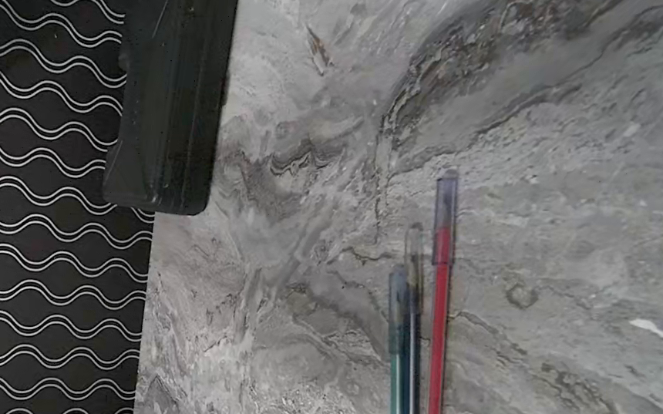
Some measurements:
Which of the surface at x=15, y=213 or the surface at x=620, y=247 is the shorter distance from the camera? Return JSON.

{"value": "surface at x=620, y=247"}

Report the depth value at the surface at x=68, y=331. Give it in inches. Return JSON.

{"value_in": 24}

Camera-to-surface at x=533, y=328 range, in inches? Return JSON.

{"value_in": 11}

